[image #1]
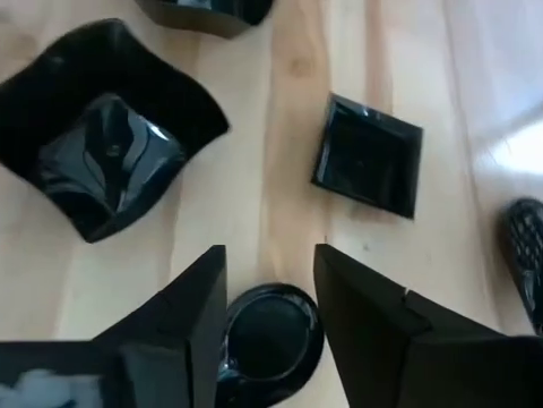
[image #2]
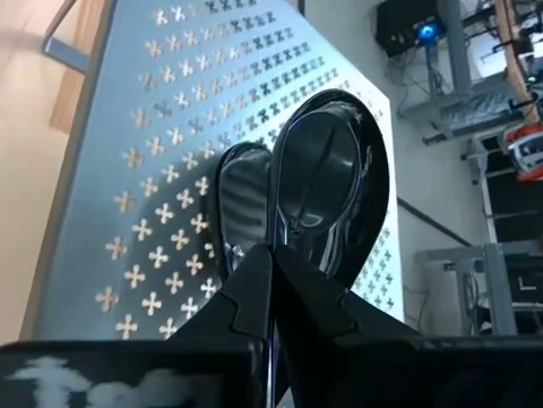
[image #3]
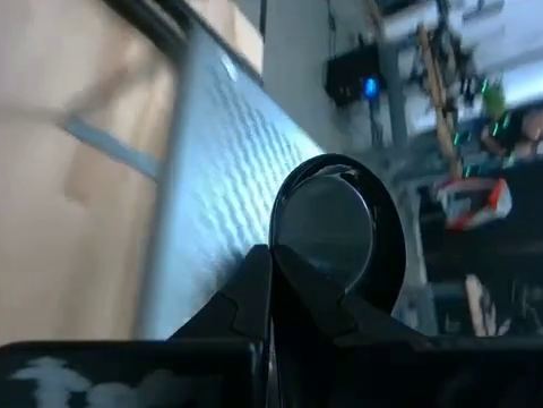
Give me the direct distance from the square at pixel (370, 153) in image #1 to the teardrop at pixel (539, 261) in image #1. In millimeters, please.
117mm.
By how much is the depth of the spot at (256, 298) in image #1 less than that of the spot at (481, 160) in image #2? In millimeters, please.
3879mm.
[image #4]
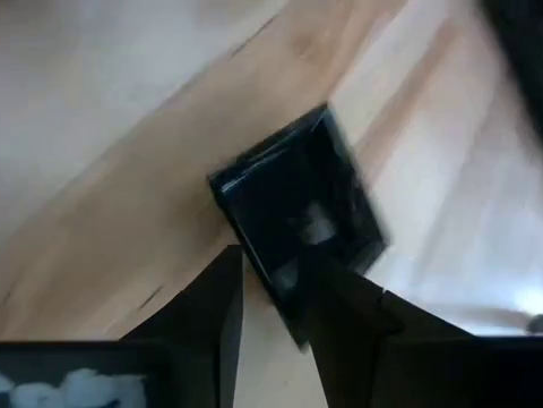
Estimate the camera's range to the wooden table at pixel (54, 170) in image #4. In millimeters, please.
90mm.
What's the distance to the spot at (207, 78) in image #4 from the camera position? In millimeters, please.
122mm.
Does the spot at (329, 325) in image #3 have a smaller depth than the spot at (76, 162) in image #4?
Yes.
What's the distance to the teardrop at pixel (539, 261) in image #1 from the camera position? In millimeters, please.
224mm.
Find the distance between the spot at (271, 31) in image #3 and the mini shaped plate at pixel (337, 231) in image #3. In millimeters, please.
2702mm.
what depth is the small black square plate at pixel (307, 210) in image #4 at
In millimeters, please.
128mm.
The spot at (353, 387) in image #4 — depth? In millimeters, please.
71mm.
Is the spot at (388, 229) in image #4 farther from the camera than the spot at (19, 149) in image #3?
No.
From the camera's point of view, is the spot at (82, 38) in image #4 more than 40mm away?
Yes.
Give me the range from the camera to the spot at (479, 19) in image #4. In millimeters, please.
267mm.
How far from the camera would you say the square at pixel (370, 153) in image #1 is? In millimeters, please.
218mm.
